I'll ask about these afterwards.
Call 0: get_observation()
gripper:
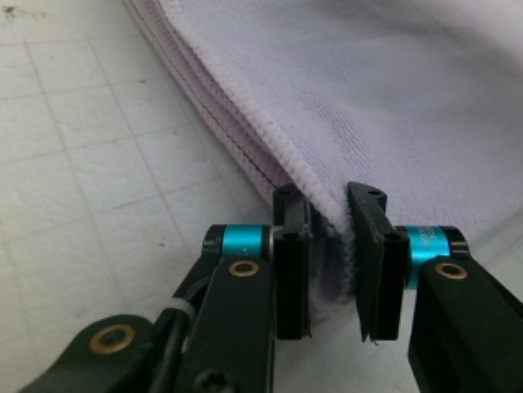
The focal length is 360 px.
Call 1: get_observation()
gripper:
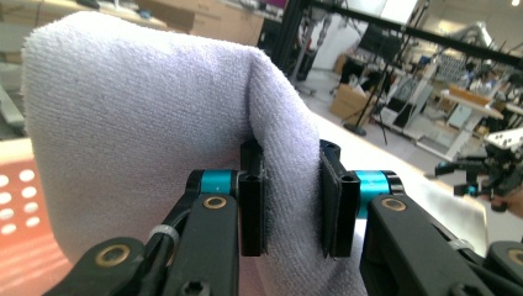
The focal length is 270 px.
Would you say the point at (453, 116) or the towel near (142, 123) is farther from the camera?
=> The point at (453, 116)
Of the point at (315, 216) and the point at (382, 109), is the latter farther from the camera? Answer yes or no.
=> Yes
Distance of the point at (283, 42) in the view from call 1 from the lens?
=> 152.2 centimeters
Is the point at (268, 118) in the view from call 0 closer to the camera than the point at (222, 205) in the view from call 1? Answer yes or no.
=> No
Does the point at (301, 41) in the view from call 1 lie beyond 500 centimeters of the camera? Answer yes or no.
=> No
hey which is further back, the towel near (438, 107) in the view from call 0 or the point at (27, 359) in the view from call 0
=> The towel near (438, 107) in the view from call 0
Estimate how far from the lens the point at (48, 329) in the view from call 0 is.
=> 8.7 centimeters
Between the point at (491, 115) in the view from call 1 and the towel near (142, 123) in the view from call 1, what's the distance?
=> 367.9 centimeters
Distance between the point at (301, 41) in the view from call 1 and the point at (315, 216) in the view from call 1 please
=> 395.3 centimeters
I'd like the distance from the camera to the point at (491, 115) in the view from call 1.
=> 280.2 centimeters
